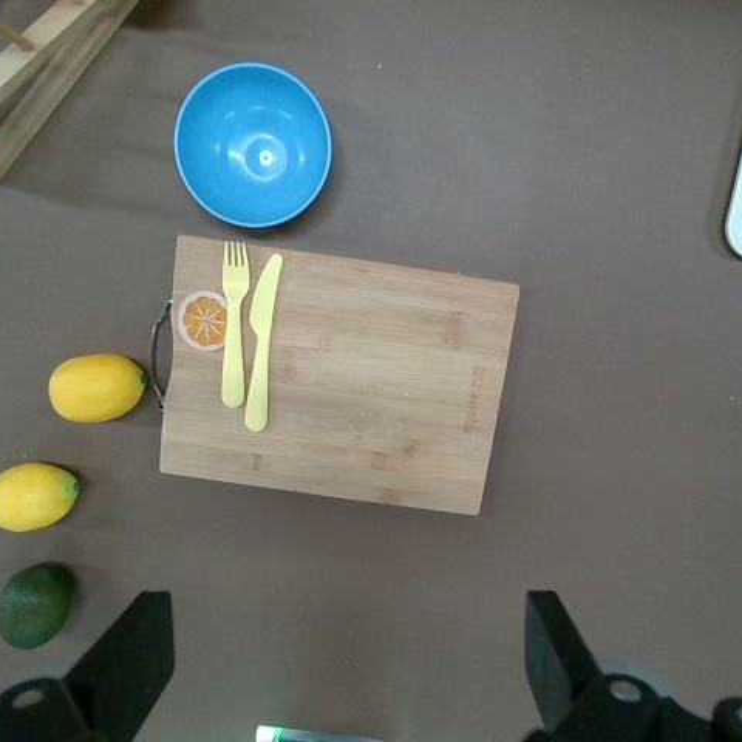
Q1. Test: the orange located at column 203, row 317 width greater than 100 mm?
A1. Nope.

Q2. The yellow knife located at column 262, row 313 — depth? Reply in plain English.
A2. About 575 mm from the camera.

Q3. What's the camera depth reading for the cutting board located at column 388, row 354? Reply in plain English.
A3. About 588 mm from the camera.

